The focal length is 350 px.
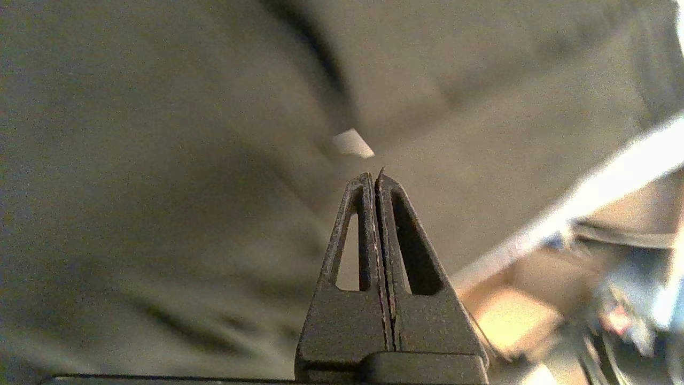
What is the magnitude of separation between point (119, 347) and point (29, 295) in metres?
0.043

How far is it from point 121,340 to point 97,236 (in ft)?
0.170

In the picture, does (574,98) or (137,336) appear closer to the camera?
(137,336)

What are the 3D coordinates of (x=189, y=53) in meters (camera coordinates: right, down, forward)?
(-0.063, -0.060, 0.143)

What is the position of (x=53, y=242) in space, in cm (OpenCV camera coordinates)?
(-10.8, 1.7, 12.9)

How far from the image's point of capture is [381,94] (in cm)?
20.2

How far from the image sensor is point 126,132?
134 millimetres

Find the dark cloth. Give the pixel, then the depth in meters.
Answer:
[160,160], 0.144 meters

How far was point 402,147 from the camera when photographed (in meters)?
0.219

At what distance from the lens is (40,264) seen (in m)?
0.128

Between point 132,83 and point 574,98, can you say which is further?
point 574,98

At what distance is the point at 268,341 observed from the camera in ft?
0.717

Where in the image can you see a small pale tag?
(352, 143)

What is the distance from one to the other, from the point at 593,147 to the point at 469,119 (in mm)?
183

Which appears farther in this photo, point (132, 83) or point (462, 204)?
point (462, 204)

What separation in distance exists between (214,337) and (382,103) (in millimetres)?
161

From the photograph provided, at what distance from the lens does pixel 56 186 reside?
125mm

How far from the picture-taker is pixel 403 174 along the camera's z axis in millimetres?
224

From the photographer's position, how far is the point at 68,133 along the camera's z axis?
0.123 m
